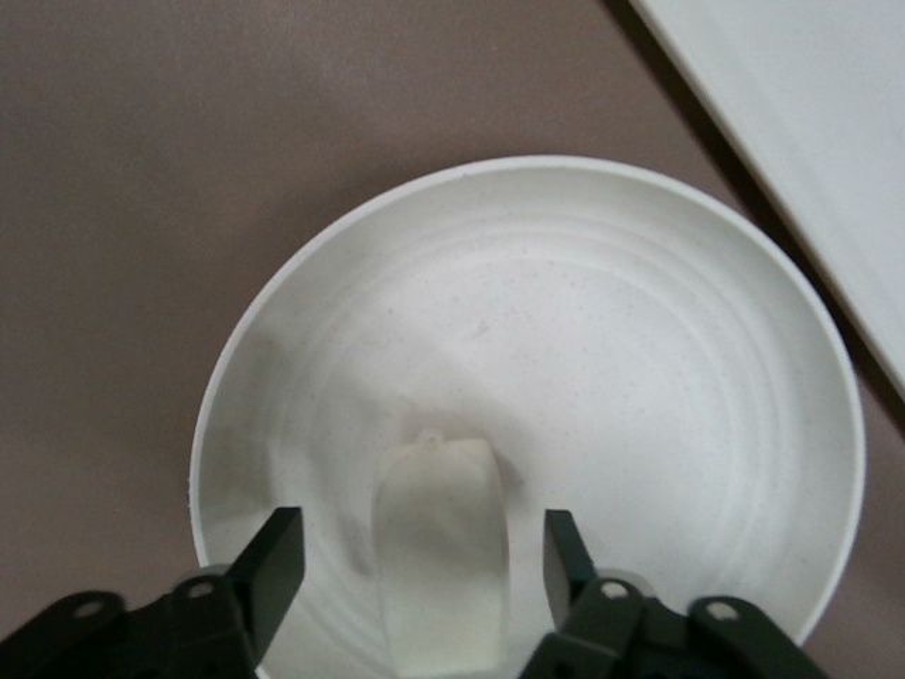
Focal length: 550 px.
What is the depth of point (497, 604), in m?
0.151
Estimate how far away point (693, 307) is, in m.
0.171
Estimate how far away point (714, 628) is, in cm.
9.9
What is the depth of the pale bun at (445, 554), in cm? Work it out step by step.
Real size ≈ 3.7 cm
Endpoints: (374, 561), (508, 549)
Size in the image = √((508 - 374)² + (561 - 549)²) = 135 px
Depth = focal length · real size / size in the image = 550 · 3.7 / 135 = 15.1 cm
